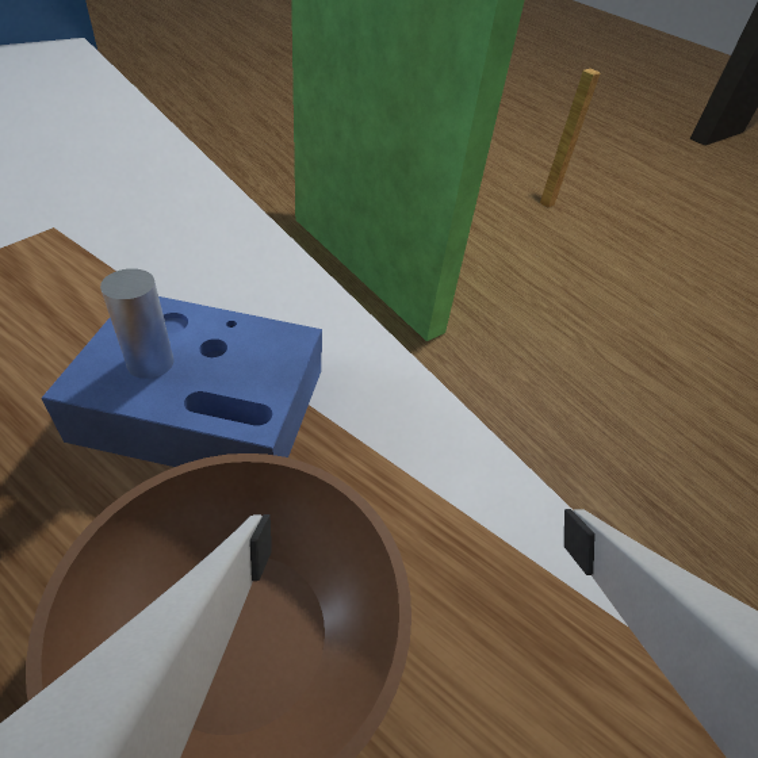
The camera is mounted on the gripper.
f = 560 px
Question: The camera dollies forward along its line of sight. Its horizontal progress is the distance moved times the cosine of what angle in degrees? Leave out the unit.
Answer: 46

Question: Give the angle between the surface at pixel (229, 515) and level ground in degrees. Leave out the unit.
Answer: 44

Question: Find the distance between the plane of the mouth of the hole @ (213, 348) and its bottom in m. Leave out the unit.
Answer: 0.008

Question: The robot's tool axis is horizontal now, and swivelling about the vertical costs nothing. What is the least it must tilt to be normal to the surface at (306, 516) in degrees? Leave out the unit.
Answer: 41

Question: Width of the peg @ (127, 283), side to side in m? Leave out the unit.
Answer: 0.021

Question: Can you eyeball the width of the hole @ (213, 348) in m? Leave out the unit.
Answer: 0.013

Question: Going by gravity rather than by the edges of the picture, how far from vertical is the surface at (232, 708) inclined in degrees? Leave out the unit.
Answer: 90

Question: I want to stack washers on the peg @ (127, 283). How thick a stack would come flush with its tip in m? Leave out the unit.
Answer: 0.045

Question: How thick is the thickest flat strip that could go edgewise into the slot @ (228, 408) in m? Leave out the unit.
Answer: 0.012

